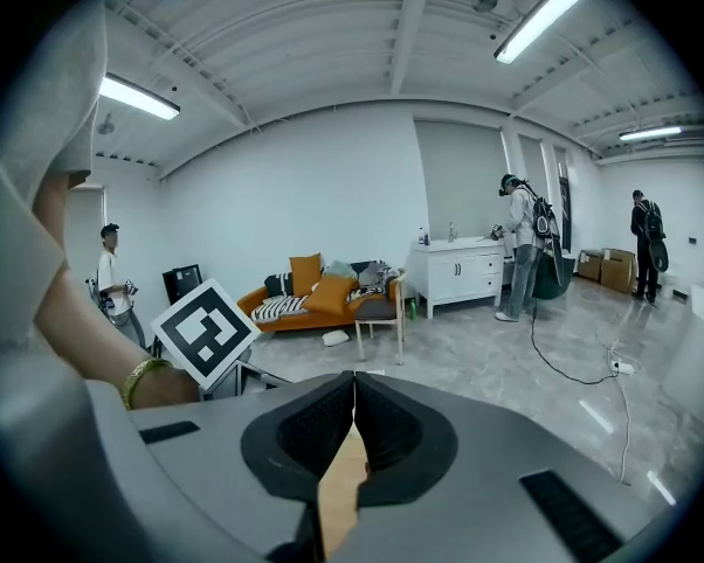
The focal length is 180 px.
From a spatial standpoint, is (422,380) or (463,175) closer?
(422,380)

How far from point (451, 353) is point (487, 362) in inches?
11.02

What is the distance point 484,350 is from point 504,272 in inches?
65.14

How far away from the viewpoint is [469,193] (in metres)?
1.954

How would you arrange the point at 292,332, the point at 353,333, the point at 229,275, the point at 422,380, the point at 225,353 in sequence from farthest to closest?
the point at 229,275 > the point at 292,332 > the point at 353,333 > the point at 422,380 > the point at 225,353

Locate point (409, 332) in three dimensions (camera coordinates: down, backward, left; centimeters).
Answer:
(49.8, -163.6, -56.8)

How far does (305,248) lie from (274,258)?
458 mm

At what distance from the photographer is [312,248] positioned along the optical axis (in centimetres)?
215.9

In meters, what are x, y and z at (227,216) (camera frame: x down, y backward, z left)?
(-0.908, -2.076, 1.723)

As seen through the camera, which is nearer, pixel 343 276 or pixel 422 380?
pixel 422 380

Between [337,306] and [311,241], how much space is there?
1020 mm

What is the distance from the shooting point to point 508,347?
1.093 meters

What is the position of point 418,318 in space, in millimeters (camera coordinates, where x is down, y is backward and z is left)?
(413, -1878, -742)

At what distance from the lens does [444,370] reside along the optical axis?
107.0 cm

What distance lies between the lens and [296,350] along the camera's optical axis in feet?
5.273

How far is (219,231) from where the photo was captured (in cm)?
212.4

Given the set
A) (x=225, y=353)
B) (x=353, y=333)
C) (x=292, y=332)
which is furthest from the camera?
(x=292, y=332)

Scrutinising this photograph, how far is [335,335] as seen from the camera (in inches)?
65.90

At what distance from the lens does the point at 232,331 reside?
0.118 m

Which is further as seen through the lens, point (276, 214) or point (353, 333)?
point (276, 214)

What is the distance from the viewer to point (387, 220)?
2046 mm

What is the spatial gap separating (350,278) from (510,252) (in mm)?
2394

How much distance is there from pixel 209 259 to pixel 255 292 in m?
1.092
